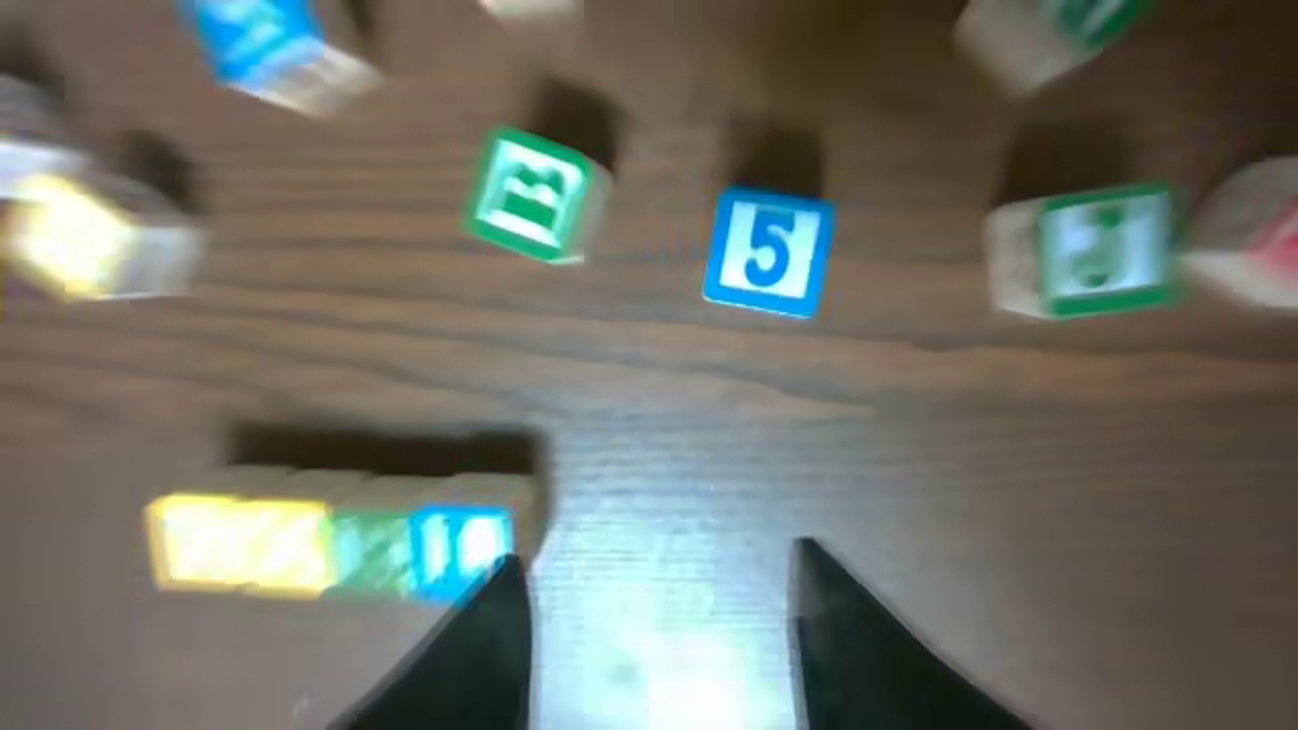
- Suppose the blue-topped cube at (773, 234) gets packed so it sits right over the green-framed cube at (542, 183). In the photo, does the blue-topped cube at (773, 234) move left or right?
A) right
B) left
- B
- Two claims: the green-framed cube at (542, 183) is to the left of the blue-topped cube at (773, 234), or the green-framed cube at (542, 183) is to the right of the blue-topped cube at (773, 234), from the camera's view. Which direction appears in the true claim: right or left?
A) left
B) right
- A
